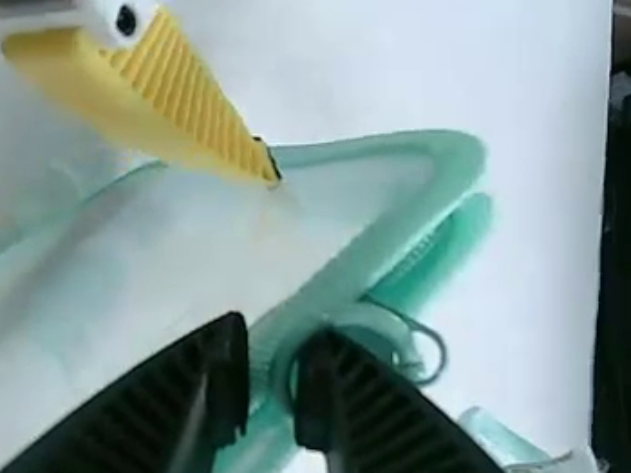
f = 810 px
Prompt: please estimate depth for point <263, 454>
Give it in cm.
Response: 13.9 cm.

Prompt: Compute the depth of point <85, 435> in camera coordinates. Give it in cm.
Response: 10.4 cm.

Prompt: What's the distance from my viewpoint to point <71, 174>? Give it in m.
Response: 0.294 m.

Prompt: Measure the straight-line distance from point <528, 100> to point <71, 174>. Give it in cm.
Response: 23.3 cm.

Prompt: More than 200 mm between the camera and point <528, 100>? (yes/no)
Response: Yes.

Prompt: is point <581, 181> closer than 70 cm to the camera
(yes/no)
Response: Yes.

